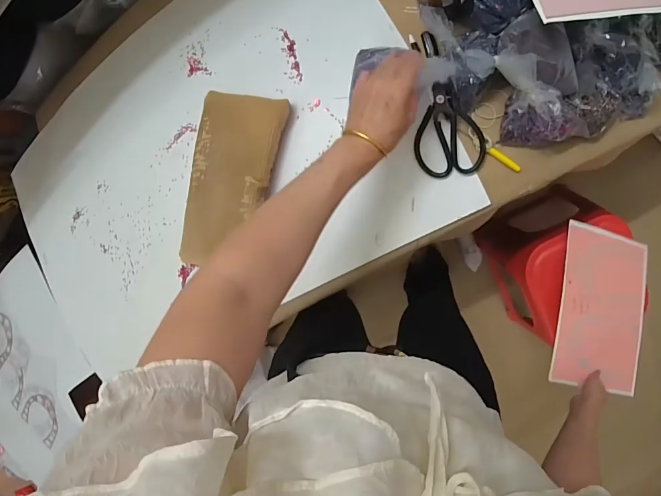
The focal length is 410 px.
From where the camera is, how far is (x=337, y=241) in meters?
0.616

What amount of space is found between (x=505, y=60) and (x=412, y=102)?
13.0 cm

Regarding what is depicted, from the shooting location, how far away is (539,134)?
495 mm

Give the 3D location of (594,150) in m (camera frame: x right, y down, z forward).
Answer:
(0.391, -0.160, 0.513)

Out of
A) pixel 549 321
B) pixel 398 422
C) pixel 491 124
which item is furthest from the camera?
pixel 549 321

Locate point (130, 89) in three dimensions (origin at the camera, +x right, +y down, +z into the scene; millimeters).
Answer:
(-376, -303, 663)

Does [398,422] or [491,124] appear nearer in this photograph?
[398,422]

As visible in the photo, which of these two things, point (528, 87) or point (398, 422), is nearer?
point (398, 422)

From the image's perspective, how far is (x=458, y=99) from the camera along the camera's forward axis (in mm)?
534

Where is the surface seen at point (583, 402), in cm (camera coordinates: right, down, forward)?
(41.7, 24.7, 54.7)

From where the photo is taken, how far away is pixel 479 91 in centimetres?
51.5

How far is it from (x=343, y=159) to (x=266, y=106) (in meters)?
0.217

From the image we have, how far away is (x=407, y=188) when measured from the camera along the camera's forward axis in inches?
22.92

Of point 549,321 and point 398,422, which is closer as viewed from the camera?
point 398,422

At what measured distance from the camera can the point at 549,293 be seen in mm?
788

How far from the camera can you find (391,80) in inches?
17.29

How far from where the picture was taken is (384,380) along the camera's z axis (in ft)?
1.029

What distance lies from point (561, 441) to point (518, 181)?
0.388 metres

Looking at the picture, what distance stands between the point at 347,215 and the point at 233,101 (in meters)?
0.253

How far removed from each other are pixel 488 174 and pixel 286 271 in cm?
34.8

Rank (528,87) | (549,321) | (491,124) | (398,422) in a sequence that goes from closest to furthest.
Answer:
(398,422) < (528,87) < (491,124) < (549,321)

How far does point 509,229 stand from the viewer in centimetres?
106.2

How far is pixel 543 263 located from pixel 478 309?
1.673 feet
